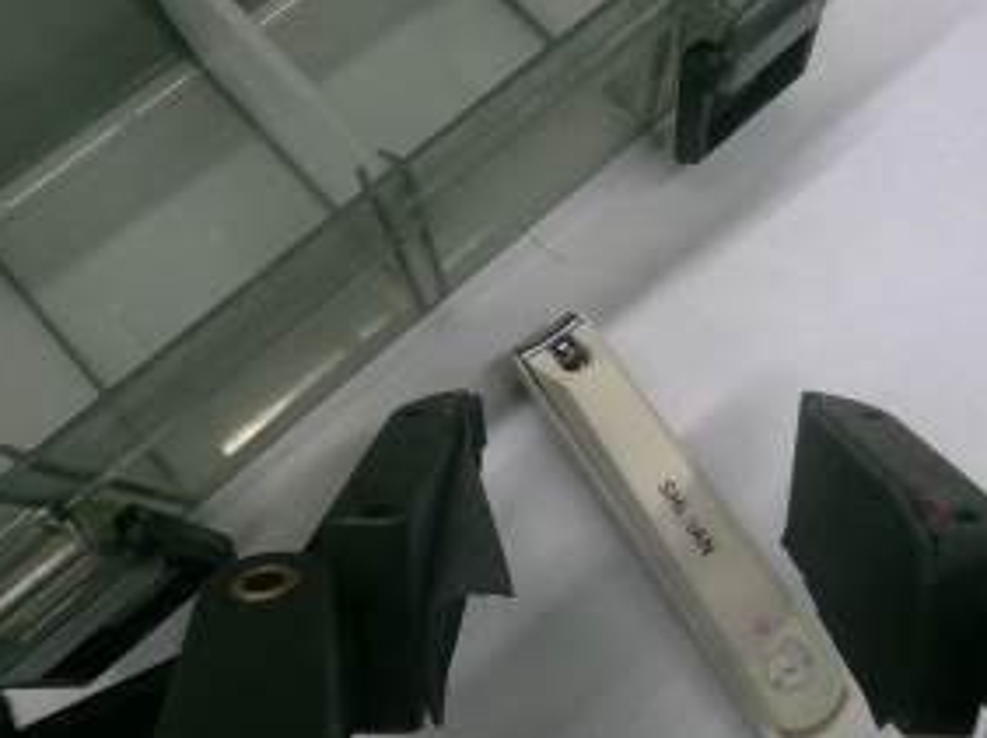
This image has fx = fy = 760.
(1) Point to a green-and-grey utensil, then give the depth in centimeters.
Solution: I don't see a green-and-grey utensil.
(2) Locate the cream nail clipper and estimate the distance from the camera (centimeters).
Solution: [677, 536], 10.4 cm
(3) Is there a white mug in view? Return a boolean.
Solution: False
